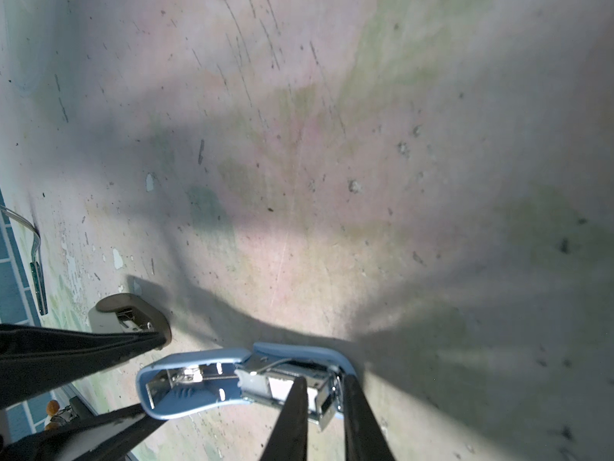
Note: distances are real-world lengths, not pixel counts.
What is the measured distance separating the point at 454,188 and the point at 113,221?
0.830ft

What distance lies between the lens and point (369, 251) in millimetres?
92

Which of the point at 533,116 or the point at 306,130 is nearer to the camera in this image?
the point at 533,116

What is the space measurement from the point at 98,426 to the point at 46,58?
0.923 feet

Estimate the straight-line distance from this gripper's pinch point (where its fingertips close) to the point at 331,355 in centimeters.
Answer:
1.6

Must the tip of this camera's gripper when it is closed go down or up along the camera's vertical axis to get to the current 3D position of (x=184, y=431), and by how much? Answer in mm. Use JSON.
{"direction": "down", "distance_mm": 107}

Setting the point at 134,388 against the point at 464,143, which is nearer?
the point at 464,143

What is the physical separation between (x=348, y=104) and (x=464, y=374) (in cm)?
9.1

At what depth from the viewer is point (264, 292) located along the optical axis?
0.423 ft

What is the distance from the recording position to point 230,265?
0.465ft

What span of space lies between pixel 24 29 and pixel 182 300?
0.286 m

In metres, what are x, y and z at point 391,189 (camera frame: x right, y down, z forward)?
(0.028, -0.012, 0.084)

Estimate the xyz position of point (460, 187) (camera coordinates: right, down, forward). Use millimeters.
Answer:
(44, -11, 72)

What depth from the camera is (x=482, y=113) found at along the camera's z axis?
0.067m

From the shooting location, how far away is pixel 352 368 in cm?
10.3

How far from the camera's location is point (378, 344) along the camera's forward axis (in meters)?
0.096

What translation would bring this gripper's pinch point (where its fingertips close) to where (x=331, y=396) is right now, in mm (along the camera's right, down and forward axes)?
(6, 7, 7)

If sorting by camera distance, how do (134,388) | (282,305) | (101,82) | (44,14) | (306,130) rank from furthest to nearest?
(134,388) → (44,14) → (101,82) → (282,305) → (306,130)

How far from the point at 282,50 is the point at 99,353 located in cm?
15.2

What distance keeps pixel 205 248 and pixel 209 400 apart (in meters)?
0.073

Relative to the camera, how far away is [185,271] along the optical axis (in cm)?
17.0

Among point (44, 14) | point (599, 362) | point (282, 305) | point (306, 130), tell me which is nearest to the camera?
point (599, 362)

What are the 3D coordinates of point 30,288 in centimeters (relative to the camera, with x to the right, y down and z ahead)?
(-57.7, 11.4, 57.2)

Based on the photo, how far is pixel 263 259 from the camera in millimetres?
126

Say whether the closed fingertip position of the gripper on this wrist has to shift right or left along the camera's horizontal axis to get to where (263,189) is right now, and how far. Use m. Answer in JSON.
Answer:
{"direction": "left", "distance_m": 0.023}

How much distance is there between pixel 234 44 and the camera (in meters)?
0.114
